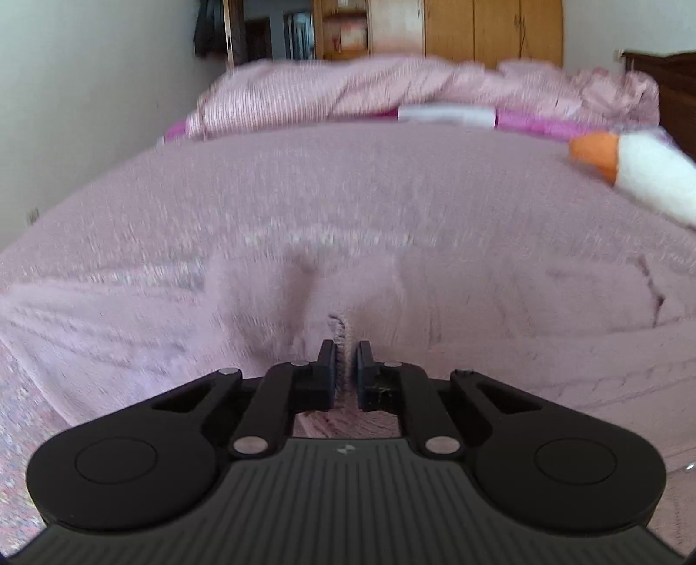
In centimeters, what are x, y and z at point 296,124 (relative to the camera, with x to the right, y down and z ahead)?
(-13.2, -38.5, 76.8)

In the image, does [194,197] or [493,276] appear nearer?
[493,276]

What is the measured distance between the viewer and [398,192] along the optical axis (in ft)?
1.25

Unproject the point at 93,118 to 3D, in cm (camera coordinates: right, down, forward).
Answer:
(-143.4, -87.8, 125.6)

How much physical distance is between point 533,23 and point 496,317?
9.270 ft

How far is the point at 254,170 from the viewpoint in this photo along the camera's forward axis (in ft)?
1.54

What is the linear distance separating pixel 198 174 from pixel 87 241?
0.717ft

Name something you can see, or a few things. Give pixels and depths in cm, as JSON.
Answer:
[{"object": "floral bedspread", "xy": [348, 183], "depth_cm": 40.8}, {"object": "pink knit garment", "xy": [500, 304], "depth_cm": 21.1}]

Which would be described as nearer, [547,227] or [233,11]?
[547,227]

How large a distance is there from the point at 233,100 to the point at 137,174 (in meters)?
0.33

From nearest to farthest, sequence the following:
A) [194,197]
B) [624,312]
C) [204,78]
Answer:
[624,312]
[194,197]
[204,78]

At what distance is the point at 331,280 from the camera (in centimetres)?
23.9

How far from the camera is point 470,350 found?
181 millimetres

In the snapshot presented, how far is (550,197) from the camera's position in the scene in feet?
1.23

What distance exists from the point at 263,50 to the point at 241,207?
3.52 metres

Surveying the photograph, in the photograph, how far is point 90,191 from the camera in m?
0.51

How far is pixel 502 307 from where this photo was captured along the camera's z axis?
210 millimetres

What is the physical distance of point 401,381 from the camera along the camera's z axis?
9.2 cm
